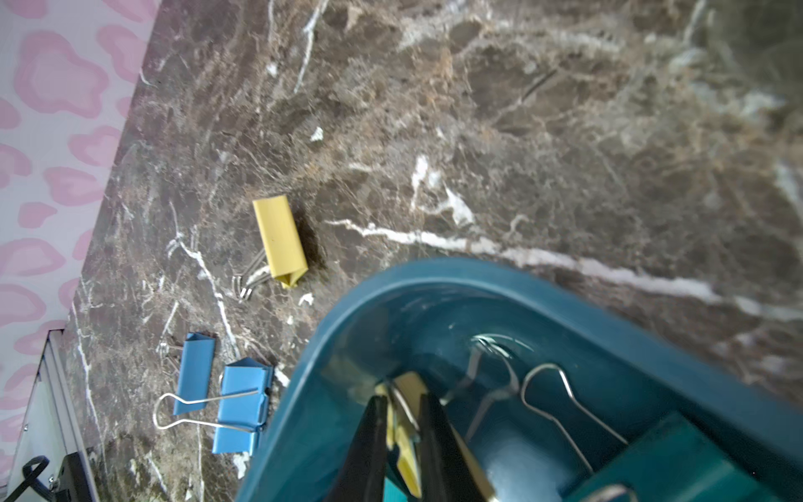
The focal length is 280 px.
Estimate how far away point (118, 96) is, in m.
0.397
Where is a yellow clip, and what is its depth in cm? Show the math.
Location: (274, 216)
Opposite edges: (270, 198), (293, 286)
Size in pixels = √((293 − 270)² + (286 − 198)²) = 91 px
Actual size ≈ 5.4 cm
Depth = focal length × actual size / size in pixels = 280 × 5.4 / 91 = 16.6 cm
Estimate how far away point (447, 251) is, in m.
0.135
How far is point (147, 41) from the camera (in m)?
0.396
